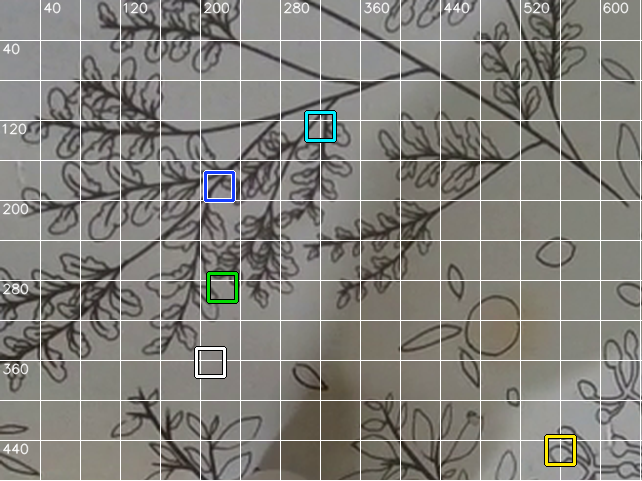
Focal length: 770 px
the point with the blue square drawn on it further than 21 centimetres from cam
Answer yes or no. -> No.
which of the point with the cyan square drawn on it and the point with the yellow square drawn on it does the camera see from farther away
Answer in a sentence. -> Given the point with the cyan square drawn on it and the point with the yellow square drawn on it, the farther one from the lens is the point with the yellow square drawn on it.
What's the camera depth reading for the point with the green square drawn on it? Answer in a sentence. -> The distance from the camera to the point with the green square drawn on it is 9.3 centimetres.
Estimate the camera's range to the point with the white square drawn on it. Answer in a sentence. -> Relative to the camera, the point with the white square drawn on it sits at a depth of 9.4 centimetres.
